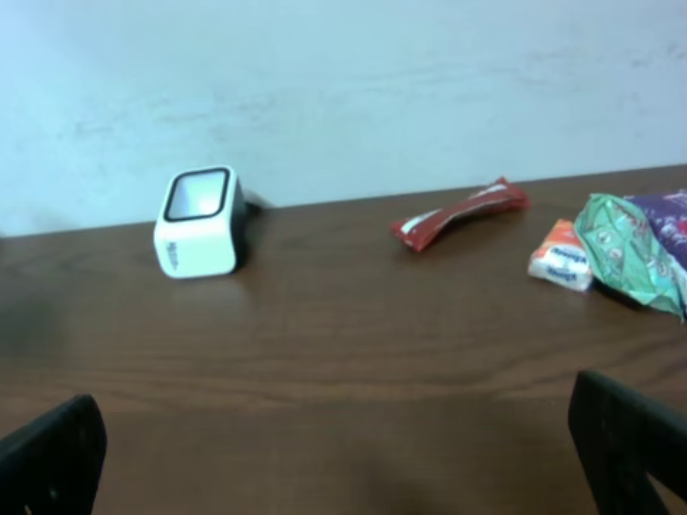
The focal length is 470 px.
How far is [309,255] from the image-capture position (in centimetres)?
53.1

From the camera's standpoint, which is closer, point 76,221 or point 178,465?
point 178,465

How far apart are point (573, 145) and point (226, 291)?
17.82 inches

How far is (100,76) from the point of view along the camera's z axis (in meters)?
0.569

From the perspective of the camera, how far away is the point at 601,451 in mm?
88

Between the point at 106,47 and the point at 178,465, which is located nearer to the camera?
the point at 178,465

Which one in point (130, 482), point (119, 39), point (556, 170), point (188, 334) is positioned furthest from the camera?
point (556, 170)

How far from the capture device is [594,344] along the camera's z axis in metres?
0.360

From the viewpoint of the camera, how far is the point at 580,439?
0.095 m

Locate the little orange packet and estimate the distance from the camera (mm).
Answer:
[560,256], 414 mm

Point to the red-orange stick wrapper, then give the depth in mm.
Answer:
(461,209), 506 mm

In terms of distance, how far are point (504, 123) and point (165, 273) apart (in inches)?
17.58

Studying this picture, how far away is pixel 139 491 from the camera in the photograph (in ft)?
0.987

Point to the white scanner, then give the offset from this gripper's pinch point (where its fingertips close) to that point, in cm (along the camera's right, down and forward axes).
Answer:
(198, 222), offset (-15.2, -7.2, 39.9)

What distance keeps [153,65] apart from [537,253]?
1.604ft

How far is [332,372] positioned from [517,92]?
0.400 m

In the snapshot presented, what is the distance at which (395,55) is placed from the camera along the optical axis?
1.764ft

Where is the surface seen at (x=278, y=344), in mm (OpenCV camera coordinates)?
(-58, 76, 408)

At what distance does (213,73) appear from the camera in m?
0.560

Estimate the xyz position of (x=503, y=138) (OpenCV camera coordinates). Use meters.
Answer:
(0.197, -0.148, 0.582)
